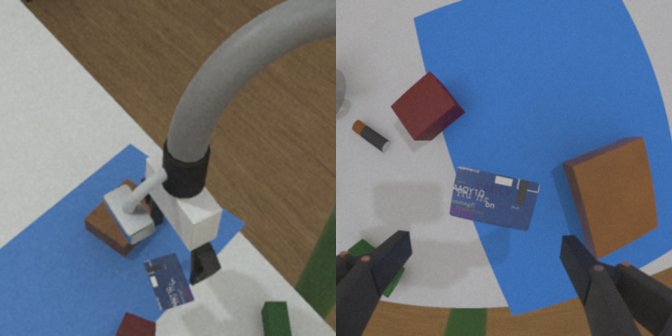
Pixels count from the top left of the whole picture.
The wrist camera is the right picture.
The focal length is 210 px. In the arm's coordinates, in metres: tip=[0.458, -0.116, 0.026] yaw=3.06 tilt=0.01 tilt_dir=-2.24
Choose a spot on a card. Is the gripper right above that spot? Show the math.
Card: at (494, 199)
Going straight down, the gripper lands at: (490, 205)
Offset right in the image ≈ 0.003 m
Offset up in the image ≈ 0.007 m
Image right, in the arm's axes = (cos(yaw), sin(yaw)) = (cos(3.06), sin(3.06)) = (-0.997, 0.082)
Image up, in the arm's axes = (-sin(yaw), cos(yaw)) = (-0.082, -0.997)
Move = offset right * image right + offset up * image up = 0.003 * (-0.997, 0.082) + 0.007 * (-0.082, -0.997) = (-0.004, -0.007) m
Target = tip + move = (0.458, -0.116) + (-0.004, -0.007) = (0.454, -0.123) m
Distance to move = sqrt((-0.004)^2 + (-0.007)^2) = 0.008 m
Lined up (within 0.02 m)? 0.008 < 0.02, so yes
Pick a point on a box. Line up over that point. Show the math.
Box: at (613, 194)
Going straight down, the gripper lands at: (490, 205)
Offset right in the image ≈ 0.118 m
Offset up in the image ≈ 0.019 m
Image right, in the arm's axes = (cos(yaw), sin(yaw)) = (cos(3.06), sin(3.06)) = (-0.997, 0.082)
Image up, in the arm's axes = (-sin(yaw), cos(yaw)) = (-0.082, -0.997)
Move = offset right * image right + offset up * image up = 0.118 * (-0.997, 0.082) + 0.019 * (-0.082, -0.997) = (-0.119, -0.009) m
Target = tip + move = (0.458, -0.116) + (-0.119, -0.009) = (0.339, -0.125) m
Distance to move = sqrt((-0.119)^2 + (-0.009)^2) = 0.119 m
Lined up before the move (within 0.02 m)? 0.119 >= 0.02, so no
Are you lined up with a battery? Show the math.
Battery: at (371, 136)
Going straight down, the gripper lands at: (490, 205)
Offset right in the image ≈ -0.127 m
Offset up in the image ≈ 0.072 m
Image right, in the arm's axes = (cos(yaw), sin(yaw)) = (cos(3.06), sin(3.06)) = (-0.997, 0.082)
Image up, in the arm's axes = (-sin(yaw), cos(yaw)) = (-0.082, -0.997)
Move = offset right * image right + offset up * image up = -0.127 * (-0.997, 0.082) + 0.072 * (-0.082, -0.997) = (0.121, -0.082) m
Target = tip + move = (0.458, -0.116) + (0.121, -0.082) = (0.579, -0.198) m
Distance to move = sqrt(0.121^2 + (-0.082)^2) = 0.146 m
Lined up (within 0.02 m)? 0.146 >= 0.02, so no
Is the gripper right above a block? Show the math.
Block: at (427, 108)
Going straight down, the gripper lands at: (490, 205)
Offset right in the image ≈ -0.050 m
Offset up in the image ≈ 0.091 m
Image right, in the arm's axes = (cos(yaw), sin(yaw)) = (cos(3.06), sin(3.06)) = (-0.997, 0.082)
Image up, in the arm's axes = (-sin(yaw), cos(yaw)) = (-0.082, -0.997)
Move = offset right * image right + offset up * image up = -0.050 * (-0.997, 0.082) + 0.091 * (-0.082, -0.997) = (0.042, -0.095) m
Target = tip + move = (0.458, -0.116) + (0.042, -0.095) = (0.500, -0.211) m
Distance to move = sqrt(0.042^2 + (-0.095)^2) = 0.104 m
Lined up (within 0.02 m)? 0.104 >= 0.02, so no
